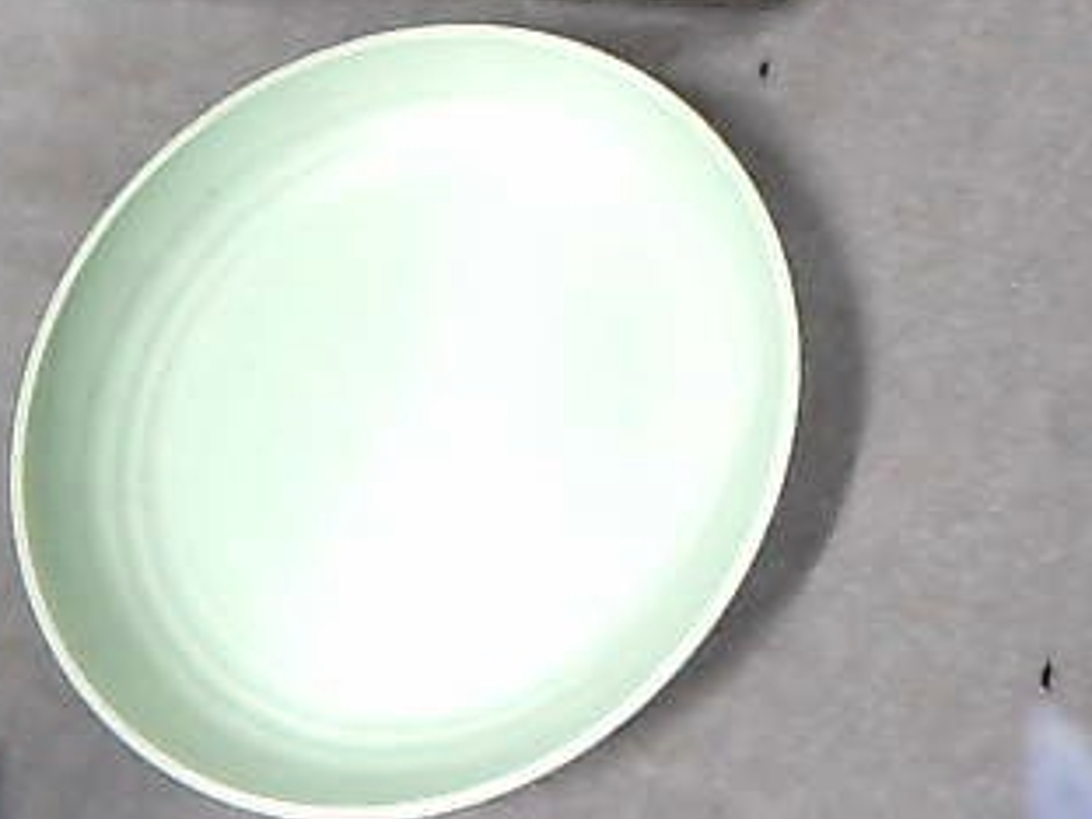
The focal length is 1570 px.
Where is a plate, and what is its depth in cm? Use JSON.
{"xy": [404, 439], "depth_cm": 38.7}
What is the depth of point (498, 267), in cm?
39.3
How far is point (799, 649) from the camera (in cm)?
34.9
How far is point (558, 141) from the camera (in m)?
0.394
